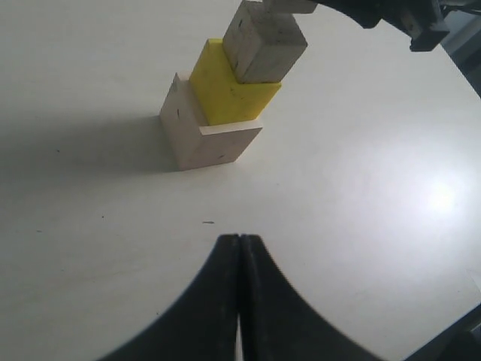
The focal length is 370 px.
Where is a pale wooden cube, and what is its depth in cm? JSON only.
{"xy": [201, 146], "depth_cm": 39.2}
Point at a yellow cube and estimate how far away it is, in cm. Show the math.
Pixel: (228, 101)
Opposite edges: (195, 66), (258, 114)
Span in the image = √((258 - 195)² + (114 - 66)²) = 79 px
Real span ≈ 8.2 cm
Depth = focal length × real span / span in the image = 370 × 8.2 / 79 = 38.4 cm
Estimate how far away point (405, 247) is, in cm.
52.1
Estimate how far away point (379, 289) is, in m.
0.465
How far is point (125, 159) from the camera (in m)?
0.409
